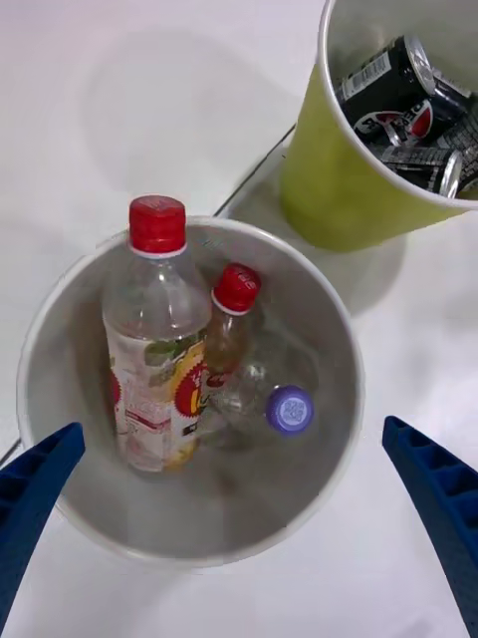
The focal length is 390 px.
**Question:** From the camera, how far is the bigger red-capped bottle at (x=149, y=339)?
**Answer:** 23.2 cm

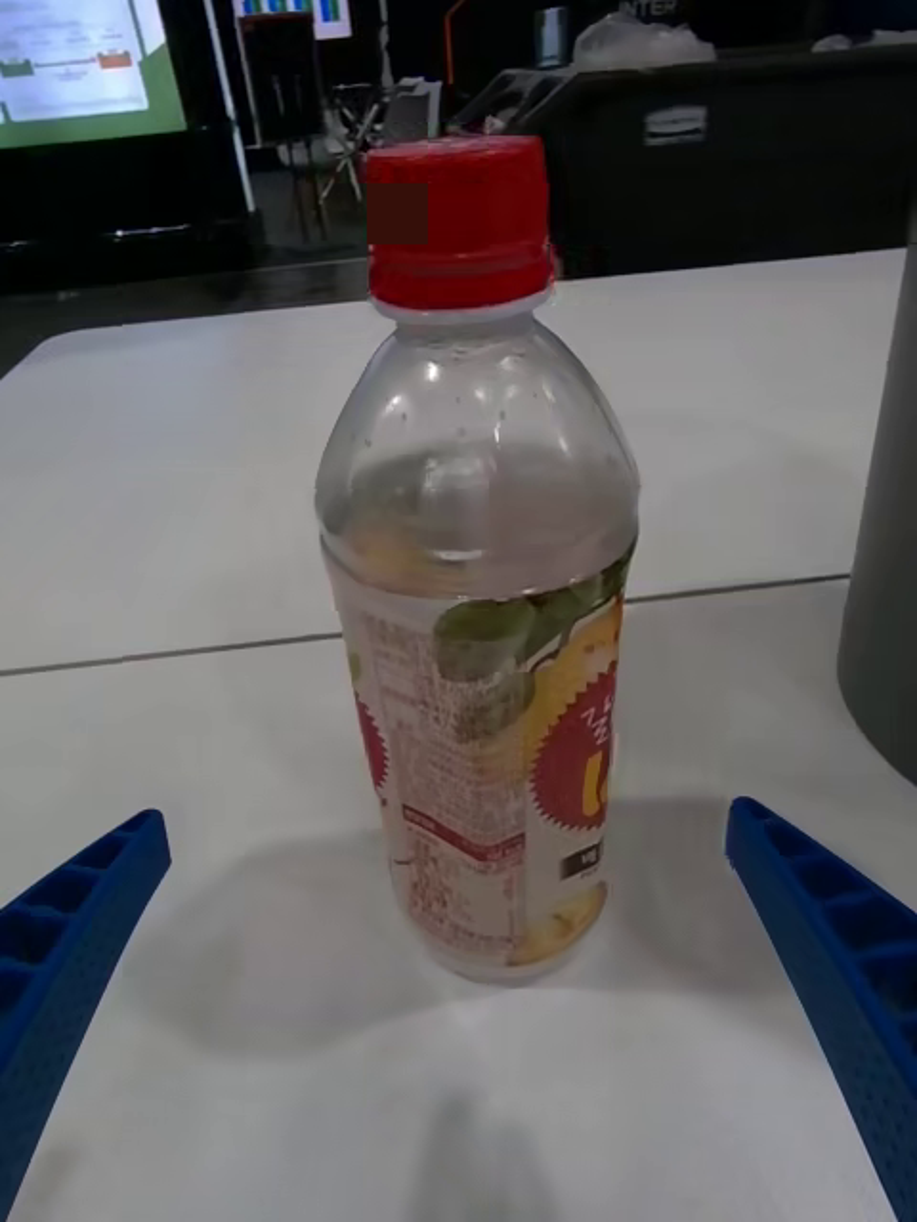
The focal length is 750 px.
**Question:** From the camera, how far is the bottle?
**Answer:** 13.7 cm

